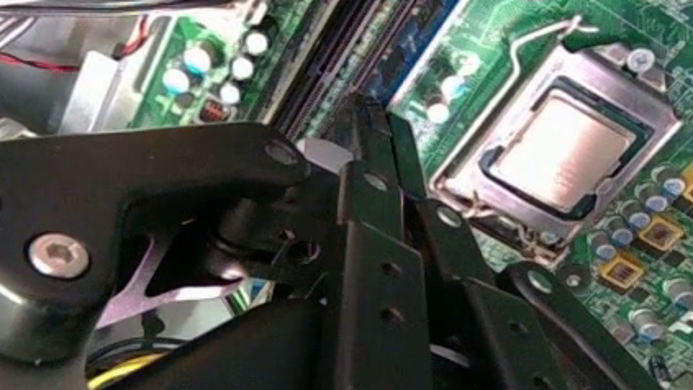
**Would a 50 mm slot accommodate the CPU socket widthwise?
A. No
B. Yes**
A. No

